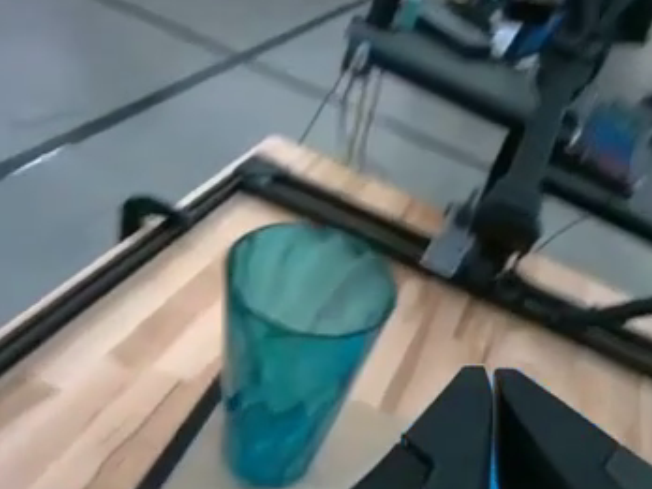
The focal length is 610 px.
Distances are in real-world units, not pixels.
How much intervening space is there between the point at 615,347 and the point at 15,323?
2.359 feet

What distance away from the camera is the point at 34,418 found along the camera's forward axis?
58.5cm

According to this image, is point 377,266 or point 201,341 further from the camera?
point 201,341

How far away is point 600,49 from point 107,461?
0.552 m

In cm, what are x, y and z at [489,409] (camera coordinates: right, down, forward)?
(2.3, 2.3, 8.2)

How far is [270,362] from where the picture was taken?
31.8 cm

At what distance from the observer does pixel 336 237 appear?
362 mm

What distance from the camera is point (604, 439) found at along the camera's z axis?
69 mm

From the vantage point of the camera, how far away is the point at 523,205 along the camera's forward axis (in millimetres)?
703

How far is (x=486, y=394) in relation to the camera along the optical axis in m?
0.088

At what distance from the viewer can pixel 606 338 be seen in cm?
80.1

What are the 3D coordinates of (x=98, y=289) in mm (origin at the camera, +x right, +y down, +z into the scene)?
(-240, 50, 705)

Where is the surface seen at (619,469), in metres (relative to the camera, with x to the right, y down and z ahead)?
(0.032, 0.025, 0.061)

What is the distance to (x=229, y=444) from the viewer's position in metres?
0.391

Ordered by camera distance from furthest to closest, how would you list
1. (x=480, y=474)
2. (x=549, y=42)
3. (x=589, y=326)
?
(x=589, y=326), (x=549, y=42), (x=480, y=474)

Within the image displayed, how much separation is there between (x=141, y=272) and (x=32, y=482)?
27.4 centimetres

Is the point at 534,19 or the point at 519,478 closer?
the point at 519,478

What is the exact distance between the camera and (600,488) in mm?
58

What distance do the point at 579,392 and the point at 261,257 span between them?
569 mm

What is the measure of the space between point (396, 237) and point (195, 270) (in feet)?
0.949

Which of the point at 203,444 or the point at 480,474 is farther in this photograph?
the point at 203,444

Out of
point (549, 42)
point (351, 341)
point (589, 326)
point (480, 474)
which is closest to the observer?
point (480, 474)

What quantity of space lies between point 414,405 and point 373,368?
6.7 cm
